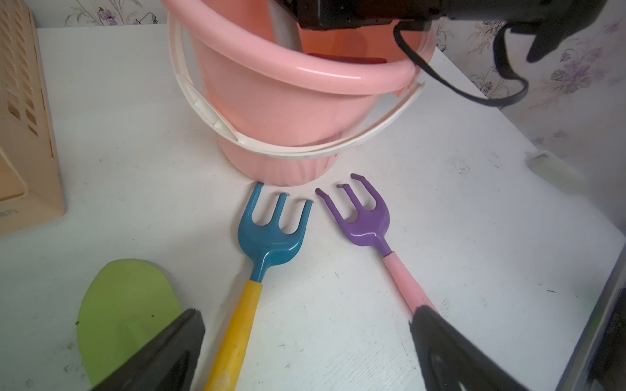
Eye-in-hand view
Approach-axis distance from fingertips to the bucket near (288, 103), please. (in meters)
0.096

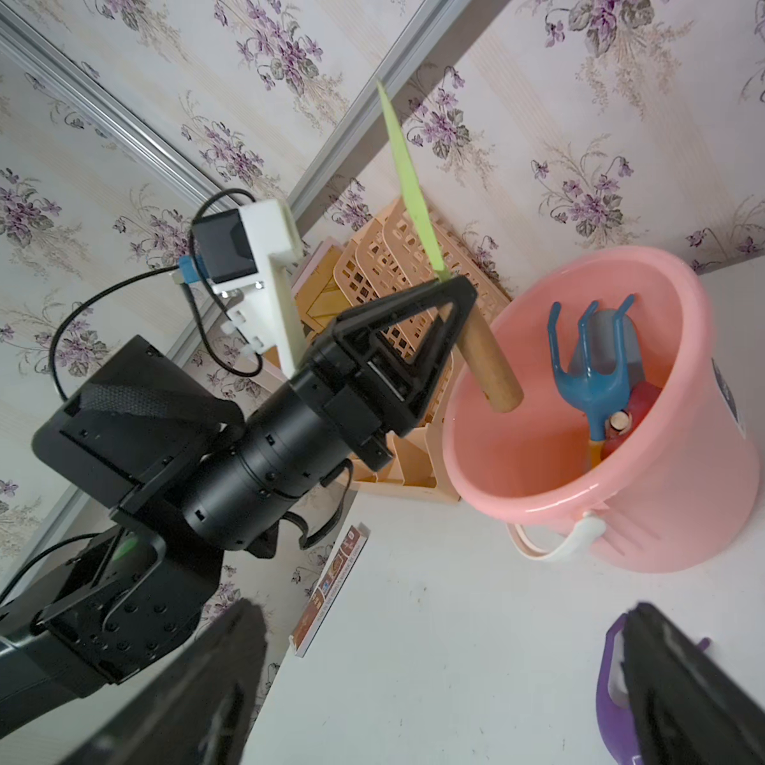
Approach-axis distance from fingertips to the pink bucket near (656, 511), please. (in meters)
0.154

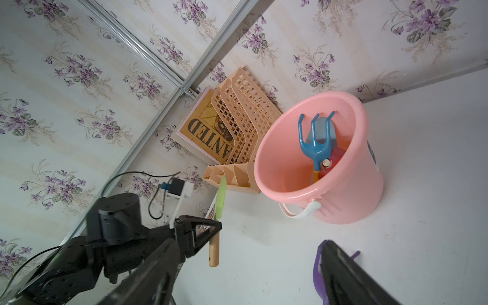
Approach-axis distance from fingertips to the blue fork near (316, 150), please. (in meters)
0.266

